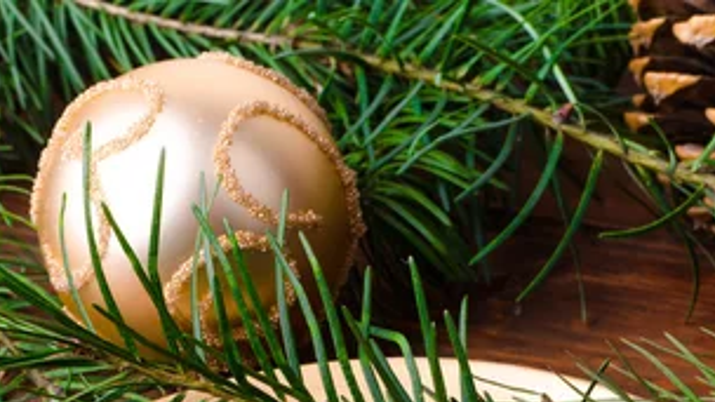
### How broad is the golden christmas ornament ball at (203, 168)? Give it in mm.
Around 58 mm.

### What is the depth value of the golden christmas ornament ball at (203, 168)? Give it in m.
Around 0.406 m.

